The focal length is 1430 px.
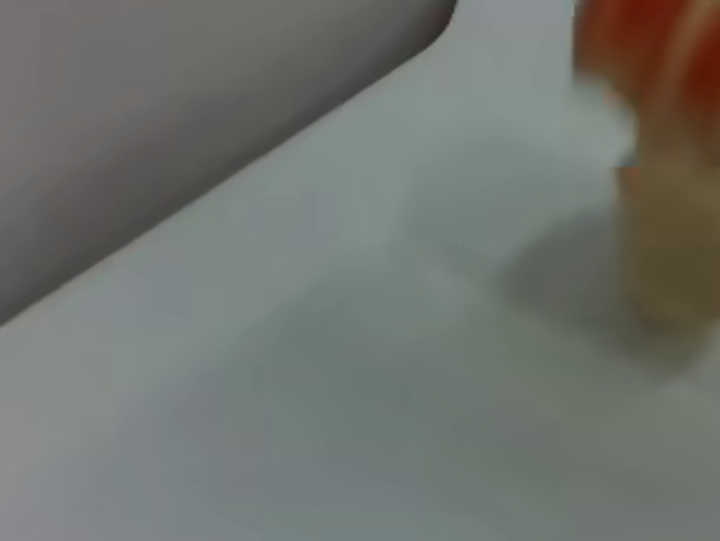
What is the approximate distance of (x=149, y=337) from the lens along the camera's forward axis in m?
0.40

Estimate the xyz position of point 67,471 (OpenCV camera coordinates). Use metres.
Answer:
(-0.075, 0.052, 0.367)

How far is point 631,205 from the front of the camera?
38.2 centimetres

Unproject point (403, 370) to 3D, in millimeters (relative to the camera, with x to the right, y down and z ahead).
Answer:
(12, 28, 393)

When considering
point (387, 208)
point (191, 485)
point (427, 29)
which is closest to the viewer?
point (191, 485)

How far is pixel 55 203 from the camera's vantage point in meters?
0.42

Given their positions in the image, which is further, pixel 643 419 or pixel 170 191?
pixel 170 191

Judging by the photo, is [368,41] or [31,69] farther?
[368,41]

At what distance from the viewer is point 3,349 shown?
39.1cm

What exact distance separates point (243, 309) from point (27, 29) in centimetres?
9.4

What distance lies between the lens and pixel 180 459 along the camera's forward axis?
0.37 metres

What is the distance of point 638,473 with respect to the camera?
0.38 metres

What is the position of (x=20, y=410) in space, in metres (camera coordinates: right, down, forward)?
(-0.089, 0.037, 0.378)

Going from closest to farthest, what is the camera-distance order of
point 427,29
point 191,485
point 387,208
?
point 191,485
point 387,208
point 427,29

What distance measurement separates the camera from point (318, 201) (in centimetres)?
43.3

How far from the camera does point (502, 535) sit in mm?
361

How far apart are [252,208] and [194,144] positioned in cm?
3.8

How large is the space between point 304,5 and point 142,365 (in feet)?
0.44

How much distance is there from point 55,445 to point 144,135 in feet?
0.35

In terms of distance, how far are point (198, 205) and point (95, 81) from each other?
0.05 meters

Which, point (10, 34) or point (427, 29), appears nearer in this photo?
point (10, 34)

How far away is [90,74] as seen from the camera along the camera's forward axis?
15.88 inches
